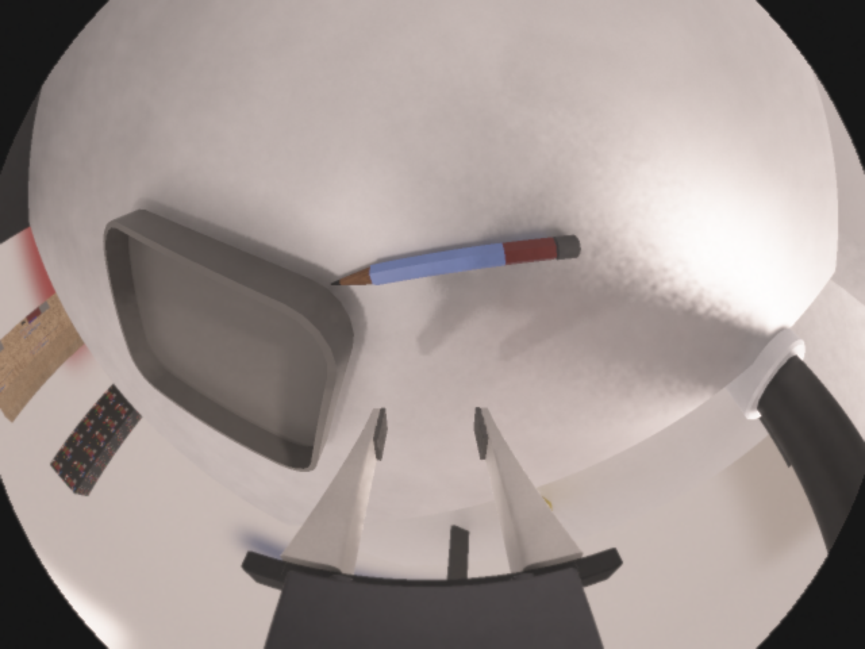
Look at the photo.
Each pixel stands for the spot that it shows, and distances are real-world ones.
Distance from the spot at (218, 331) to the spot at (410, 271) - 133 mm
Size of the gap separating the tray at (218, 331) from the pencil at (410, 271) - 6 mm
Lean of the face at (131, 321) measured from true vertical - 0 deg
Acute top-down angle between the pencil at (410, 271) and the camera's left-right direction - 12 deg
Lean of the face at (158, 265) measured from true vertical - 90 deg
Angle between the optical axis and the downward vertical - 32 deg
